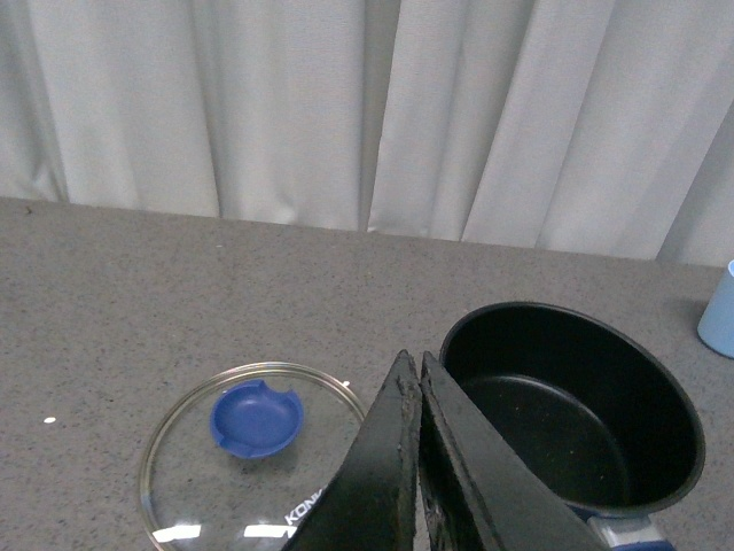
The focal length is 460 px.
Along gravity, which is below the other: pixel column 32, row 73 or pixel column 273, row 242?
It's pixel column 273, row 242.
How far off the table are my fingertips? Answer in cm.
The tips are 23.9 cm up.
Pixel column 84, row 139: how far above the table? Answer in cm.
It's 9.0 cm up.
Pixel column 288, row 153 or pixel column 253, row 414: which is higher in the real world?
It's pixel column 288, row 153.
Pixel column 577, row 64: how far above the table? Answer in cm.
It's 23.1 cm up.
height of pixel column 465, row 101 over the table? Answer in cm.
It's 17.7 cm up.
